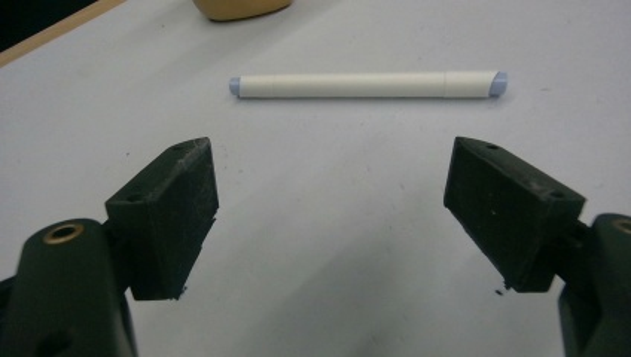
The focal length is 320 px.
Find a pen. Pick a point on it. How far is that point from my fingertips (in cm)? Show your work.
Where the fingertips would meet: pixel (330, 164), depth ≈ 10.8 cm
Pen: pixel (481, 84), depth ≈ 15.5 cm
Forward = object depth - fingertip depth = 15.5 - 10.8 = 4.7 cm
Right of the fingertips ≈ 7.5 cm
Down from the fingertips ≈ -4.1 cm
Total distance = √(forward² + right² + down²) = √(4.7² + 7.5² + (-4.1)²) = 9.8 cm
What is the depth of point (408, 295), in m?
0.117
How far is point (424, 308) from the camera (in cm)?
11.3
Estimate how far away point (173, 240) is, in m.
0.077
